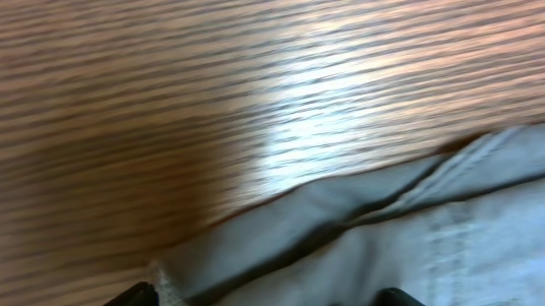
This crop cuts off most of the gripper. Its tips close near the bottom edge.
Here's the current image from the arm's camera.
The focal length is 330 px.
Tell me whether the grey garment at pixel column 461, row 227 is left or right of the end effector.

right

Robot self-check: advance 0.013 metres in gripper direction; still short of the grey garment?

yes

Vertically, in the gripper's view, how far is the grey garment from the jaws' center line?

up by 0.008 metres

